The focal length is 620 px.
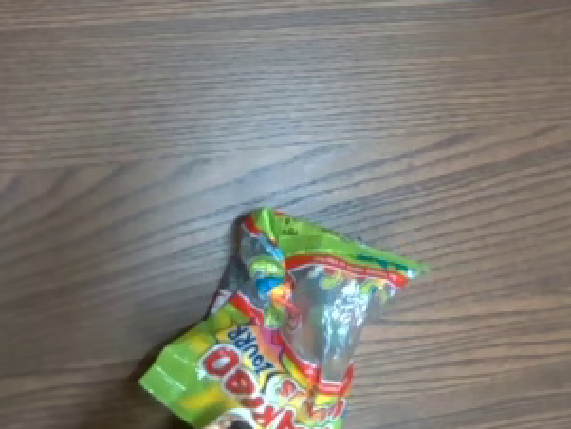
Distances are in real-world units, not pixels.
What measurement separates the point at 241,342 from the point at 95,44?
0.692 feet

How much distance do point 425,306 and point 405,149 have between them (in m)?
0.111

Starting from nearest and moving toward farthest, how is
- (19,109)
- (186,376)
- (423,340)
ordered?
(186,376), (19,109), (423,340)

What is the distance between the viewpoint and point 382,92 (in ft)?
1.412

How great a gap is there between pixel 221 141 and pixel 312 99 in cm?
6.9

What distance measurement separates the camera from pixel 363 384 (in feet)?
1.371

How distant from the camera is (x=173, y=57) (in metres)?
0.406

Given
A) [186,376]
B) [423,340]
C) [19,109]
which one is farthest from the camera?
[423,340]

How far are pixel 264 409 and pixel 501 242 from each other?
20.7 cm

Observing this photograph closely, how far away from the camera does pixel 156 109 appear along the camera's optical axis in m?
0.403

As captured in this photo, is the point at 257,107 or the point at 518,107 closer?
the point at 257,107

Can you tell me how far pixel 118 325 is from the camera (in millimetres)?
393

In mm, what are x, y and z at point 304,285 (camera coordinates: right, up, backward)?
(12, -42, -367)

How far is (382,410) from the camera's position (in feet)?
1.377

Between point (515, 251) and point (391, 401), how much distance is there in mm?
140

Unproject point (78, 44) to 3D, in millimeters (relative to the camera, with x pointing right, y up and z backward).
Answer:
(-132, 109, -396)

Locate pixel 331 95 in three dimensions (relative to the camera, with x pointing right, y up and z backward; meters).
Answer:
(0.032, 0.081, -0.424)

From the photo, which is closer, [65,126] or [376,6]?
[65,126]

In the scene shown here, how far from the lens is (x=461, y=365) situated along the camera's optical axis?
431 millimetres

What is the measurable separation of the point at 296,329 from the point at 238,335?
0.035 meters

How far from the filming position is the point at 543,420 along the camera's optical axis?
17.35 inches

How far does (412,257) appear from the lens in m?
0.429

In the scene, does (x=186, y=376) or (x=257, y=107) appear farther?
(x=257, y=107)
